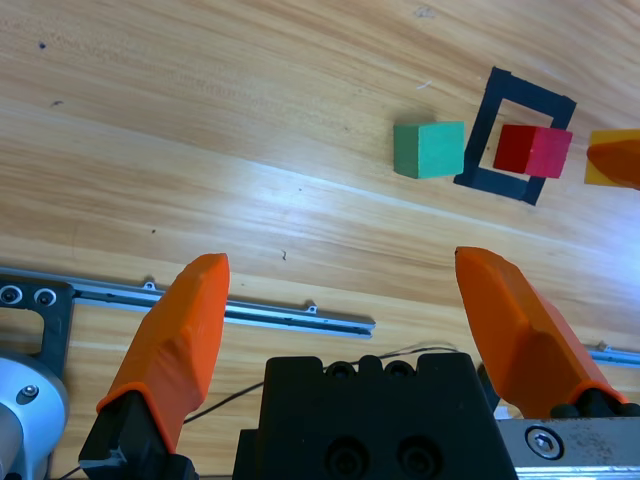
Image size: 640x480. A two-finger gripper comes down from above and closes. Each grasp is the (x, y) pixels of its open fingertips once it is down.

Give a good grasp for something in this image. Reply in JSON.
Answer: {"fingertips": [[422, 107], [430, 182]]}

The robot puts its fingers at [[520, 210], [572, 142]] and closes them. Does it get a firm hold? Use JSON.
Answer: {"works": false, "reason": "slips"}

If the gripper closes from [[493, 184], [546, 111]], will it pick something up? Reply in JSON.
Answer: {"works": true}

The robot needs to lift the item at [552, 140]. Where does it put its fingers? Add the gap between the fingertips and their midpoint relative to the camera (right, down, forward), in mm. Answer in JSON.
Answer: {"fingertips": [[489, 174], [553, 124]], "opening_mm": 77, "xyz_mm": [184, -85, 354]}

